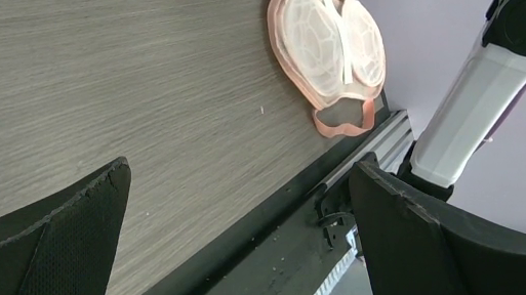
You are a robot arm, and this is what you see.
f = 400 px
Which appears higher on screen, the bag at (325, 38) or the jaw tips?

The bag at (325, 38) is higher in the photo.

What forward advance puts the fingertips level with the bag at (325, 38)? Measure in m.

Estimated 0.357 meters.

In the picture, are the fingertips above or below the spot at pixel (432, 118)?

In the picture, the fingertips are below the spot at pixel (432, 118).

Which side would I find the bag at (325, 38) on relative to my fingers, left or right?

Right for the bag at (325, 38).

